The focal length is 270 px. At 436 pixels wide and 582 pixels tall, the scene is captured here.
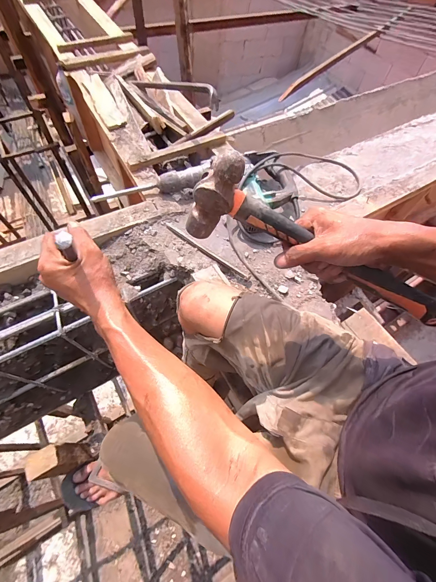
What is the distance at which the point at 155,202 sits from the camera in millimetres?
746

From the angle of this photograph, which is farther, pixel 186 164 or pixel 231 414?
pixel 186 164

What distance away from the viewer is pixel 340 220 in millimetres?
306

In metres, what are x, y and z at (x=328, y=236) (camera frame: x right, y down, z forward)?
(0.124, -0.061, 0.304)

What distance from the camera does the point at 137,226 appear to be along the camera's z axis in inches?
27.73

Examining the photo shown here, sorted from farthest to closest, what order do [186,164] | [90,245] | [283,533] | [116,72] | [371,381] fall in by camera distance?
[116,72] > [186,164] > [371,381] > [90,245] > [283,533]

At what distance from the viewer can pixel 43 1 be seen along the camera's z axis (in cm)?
145.6

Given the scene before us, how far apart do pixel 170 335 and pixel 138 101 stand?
82.6 cm

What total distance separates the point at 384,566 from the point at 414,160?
3.691 ft

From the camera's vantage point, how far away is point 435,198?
4.135ft

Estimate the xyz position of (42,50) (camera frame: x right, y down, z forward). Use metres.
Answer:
(-0.946, -1.299, 1.460)

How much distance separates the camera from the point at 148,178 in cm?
79.7

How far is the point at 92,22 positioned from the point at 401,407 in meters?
2.07

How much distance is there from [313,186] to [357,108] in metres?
0.73

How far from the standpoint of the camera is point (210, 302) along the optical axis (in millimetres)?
480

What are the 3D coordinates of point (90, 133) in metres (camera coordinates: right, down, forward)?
(-0.632, -0.779, 1.343)

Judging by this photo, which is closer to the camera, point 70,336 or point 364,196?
point 70,336

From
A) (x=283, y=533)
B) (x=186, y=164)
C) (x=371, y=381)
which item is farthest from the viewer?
(x=186, y=164)

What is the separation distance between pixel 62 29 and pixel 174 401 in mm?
1965

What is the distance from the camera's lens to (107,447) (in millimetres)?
450

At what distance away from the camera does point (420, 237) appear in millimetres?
290

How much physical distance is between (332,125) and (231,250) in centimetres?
90.2

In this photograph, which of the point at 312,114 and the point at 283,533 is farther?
the point at 312,114
